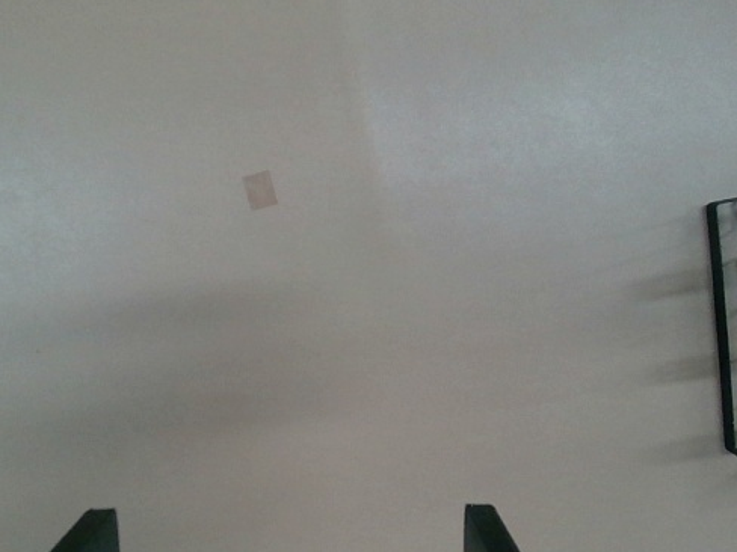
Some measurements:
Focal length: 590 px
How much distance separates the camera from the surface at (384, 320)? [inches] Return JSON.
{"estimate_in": 20.4}

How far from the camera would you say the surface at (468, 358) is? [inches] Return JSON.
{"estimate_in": 20.6}

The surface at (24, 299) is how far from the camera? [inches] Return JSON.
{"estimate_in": 19.9}

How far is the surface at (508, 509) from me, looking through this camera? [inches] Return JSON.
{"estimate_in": 21.3}

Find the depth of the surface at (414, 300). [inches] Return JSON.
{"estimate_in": 20.3}

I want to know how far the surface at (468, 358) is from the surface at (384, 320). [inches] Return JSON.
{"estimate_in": 3.2}

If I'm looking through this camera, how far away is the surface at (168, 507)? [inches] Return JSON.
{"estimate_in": 21.0}

